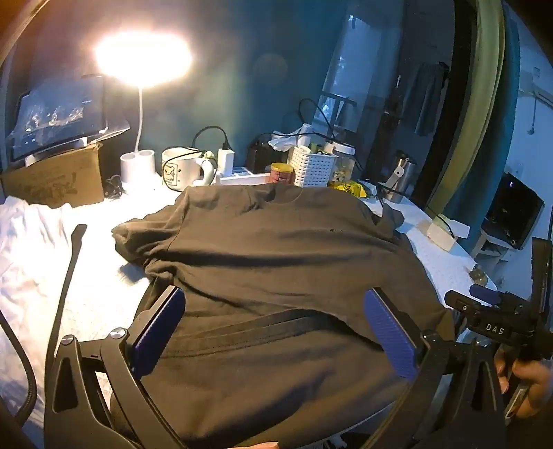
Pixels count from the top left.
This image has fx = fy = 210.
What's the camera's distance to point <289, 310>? 0.237m
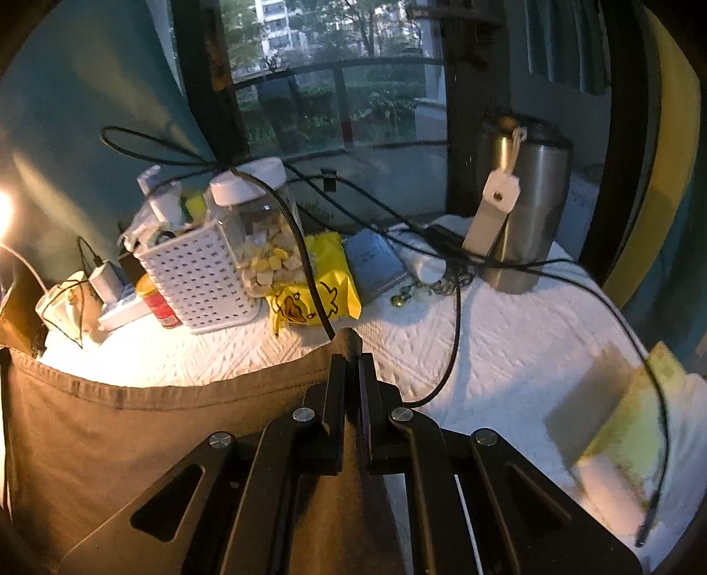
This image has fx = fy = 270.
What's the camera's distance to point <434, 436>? 0.066m
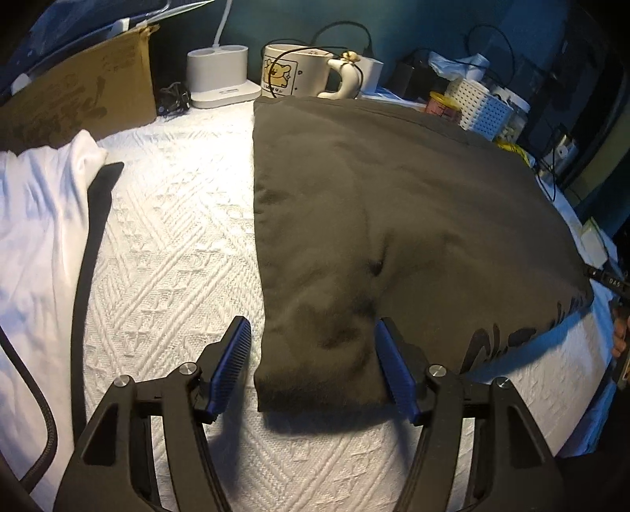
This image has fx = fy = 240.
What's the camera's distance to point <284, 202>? 0.159m
